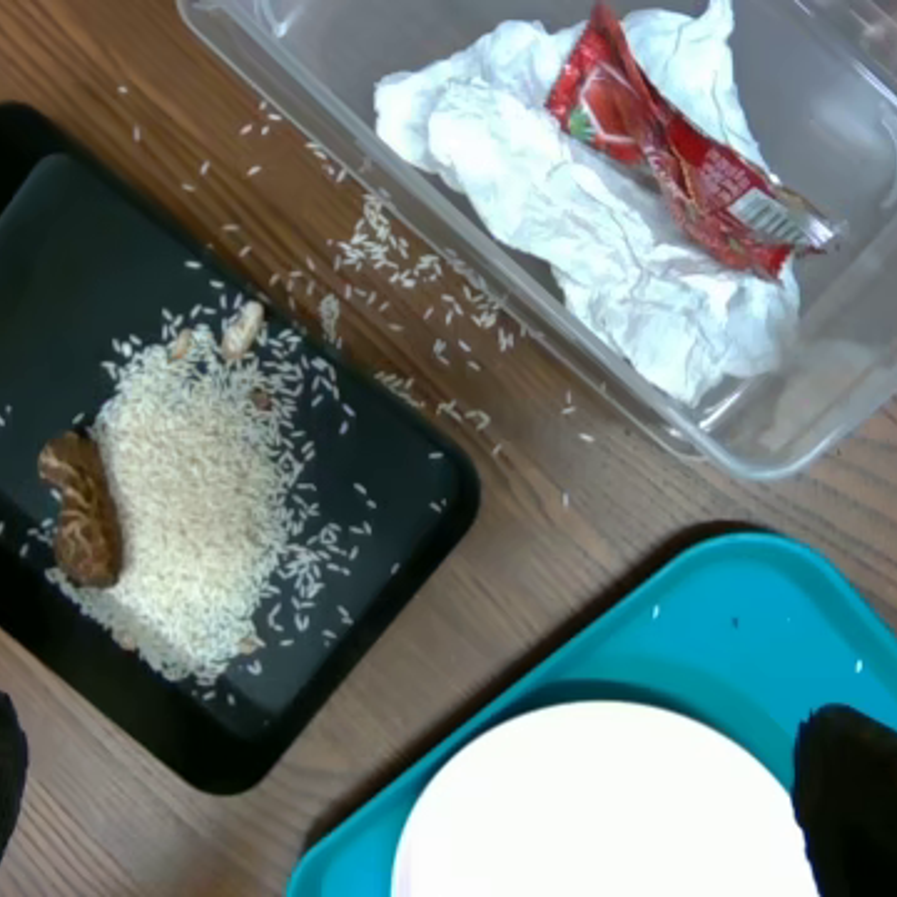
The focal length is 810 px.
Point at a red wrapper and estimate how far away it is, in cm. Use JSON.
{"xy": [741, 213], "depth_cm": 30.1}
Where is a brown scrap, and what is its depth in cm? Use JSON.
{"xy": [88, 544], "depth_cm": 36.2}
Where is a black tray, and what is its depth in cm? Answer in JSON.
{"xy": [31, 270], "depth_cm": 37.5}
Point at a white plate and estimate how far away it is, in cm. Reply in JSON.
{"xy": [601, 798], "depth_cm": 36.1}
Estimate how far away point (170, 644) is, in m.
0.38
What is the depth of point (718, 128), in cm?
31.3
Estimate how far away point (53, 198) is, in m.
0.37
